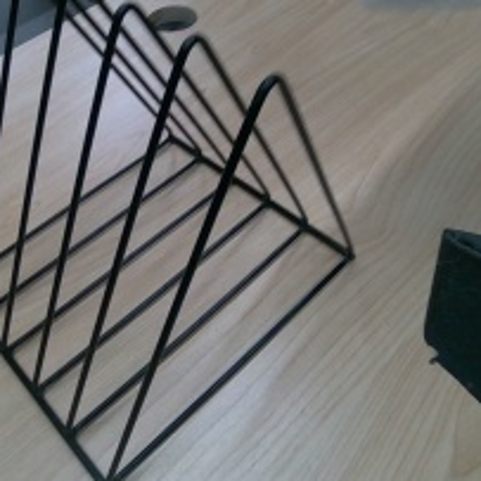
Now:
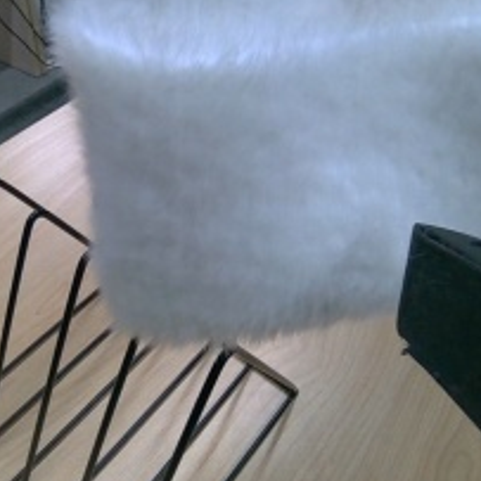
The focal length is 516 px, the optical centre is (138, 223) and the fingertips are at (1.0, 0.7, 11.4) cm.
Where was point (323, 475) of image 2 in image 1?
[376, 335]
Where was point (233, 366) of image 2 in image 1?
[284, 229]
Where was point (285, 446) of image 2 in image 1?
[335, 307]
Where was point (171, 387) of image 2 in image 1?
[215, 246]
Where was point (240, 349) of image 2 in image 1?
[293, 215]
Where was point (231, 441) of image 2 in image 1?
[276, 299]
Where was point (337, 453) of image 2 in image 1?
[394, 317]
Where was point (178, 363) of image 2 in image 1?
[224, 226]
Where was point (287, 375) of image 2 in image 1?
[345, 241]
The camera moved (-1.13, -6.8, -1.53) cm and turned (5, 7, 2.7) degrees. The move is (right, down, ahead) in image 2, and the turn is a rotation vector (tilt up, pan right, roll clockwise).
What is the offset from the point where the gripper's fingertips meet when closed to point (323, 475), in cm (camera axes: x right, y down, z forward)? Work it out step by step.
Same point in image 1: (376, 335)
Lens distortion: small
Without the rotation = (376, 335) rotated by (-5, -7, -2.7) degrees = (313, 367)
Parallax in y = 367 - 475 = -108 px
Pixels from centre = 367 - 223 = 144 px
Depth = (focal length × move down - pixels from centre × move ahead) / parallax = (516 × (-6.8) - 144 × (-1.53)) / (-108) = (-3508.8 - (-220.32)) / (-108) = -3288.48 / (-108) = 30.4 cm
Right of the camera = (x - centre x) × depth / focal length = (323 - 138) × 30.4 / 516 = 10.9 cm
Down from the camera = (y - centre y) × depth / focal length = (475 - 223) × 30.4 / 516 = 14.8 cm
Offset = (right, down, depth) - fingertips = (10.9, 14.8, 30.4) - (1.0, 0.7, 11.4) = (9.9, 14.1, 19.0) cm
Between the fingers? no
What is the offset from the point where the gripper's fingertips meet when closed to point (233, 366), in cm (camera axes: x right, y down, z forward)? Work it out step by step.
Same point in image 1: (284, 229)
Lens distortion: small
Without the rotation = (284, 229) rotated by (-5, -7, -2.7) degrees = (219, 268)
Parallax in y = 268 - 366 = -98 px
Pixels from centre = 268 - 223 = 45 px
Depth = (focal length × move down - pixels from centre × move ahead) / parallax = (516 × (-6.8) - 45 × (-1.53)) / (-98) = (-3508.8 - (-68.85)) / (-98) = -3439.95 / (-98) = 35.1 cm
Right of the camera = (x - centre x) × depth / focal length = (233 - 138) × 35.1 / 516 = 6.5 cm
Down from the camera = (y - centre y) × depth / focal length = (366 - 223) × 35.1 / 516 = 9.7 cm
Offset = (right, down, depth) - fingertips = (6.5, 9.7, 35.1) - (1.0, 0.7, 11.4) = (5.5, 9.0, 23.7) cm
Between the fingers? no
